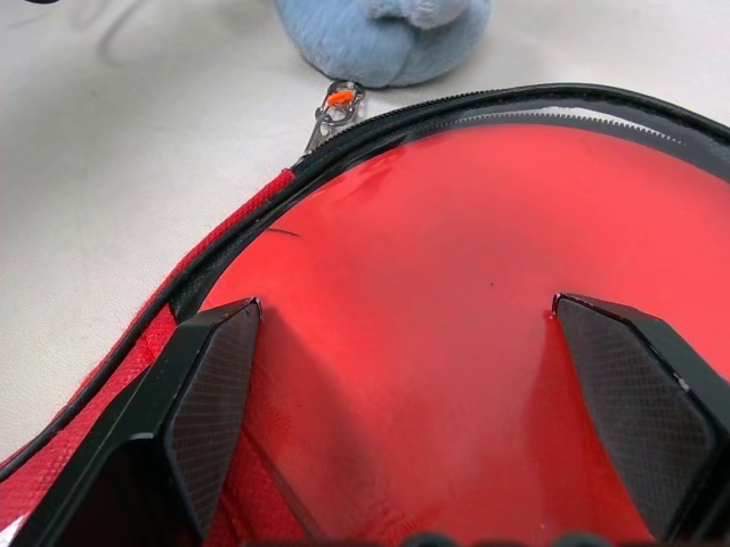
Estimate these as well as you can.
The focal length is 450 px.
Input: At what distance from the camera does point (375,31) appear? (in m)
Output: 0.150
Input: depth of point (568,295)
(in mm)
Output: 99
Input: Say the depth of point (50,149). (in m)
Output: 0.172
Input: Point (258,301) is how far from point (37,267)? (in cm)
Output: 8.9
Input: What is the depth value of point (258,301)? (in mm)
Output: 104
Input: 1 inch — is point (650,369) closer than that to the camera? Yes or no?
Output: No
